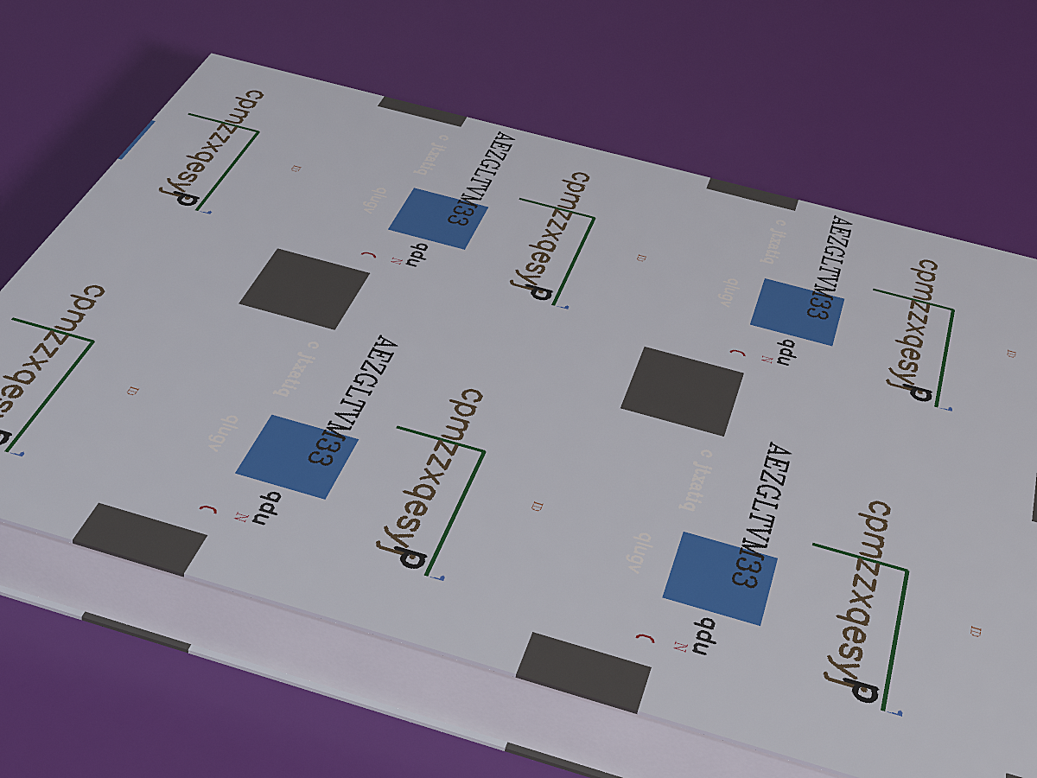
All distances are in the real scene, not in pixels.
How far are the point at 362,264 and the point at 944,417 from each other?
0.134 metres

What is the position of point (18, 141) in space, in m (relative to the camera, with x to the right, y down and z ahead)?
(-0.133, -0.066, 0.452)

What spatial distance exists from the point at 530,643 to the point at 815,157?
22.1cm

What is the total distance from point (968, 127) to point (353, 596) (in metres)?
0.274

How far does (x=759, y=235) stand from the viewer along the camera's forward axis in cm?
41.3

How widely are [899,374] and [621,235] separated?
75 mm

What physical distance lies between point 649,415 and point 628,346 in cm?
2.2

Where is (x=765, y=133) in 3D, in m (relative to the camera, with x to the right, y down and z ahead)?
(0.071, -0.074, 0.490)

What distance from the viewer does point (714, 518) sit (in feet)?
1.114

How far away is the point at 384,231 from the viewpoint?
15.73 inches

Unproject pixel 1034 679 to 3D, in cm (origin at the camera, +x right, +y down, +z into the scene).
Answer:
(9.6, 5.4, 31.6)

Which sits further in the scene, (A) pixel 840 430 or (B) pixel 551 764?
(A) pixel 840 430

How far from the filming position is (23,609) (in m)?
0.335

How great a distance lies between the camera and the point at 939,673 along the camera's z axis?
1.034ft

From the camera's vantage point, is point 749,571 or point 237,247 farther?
point 237,247

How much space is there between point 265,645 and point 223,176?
0.133m

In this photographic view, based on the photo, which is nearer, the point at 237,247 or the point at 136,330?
the point at 136,330

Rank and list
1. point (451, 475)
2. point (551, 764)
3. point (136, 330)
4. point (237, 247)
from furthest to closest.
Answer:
point (237, 247) > point (136, 330) > point (451, 475) > point (551, 764)

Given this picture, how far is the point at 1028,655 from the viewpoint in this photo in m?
0.321

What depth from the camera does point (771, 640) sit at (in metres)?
0.317

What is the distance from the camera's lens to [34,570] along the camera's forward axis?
33.2cm

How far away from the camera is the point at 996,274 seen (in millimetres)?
410

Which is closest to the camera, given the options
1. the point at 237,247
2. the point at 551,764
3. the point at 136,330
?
the point at 551,764
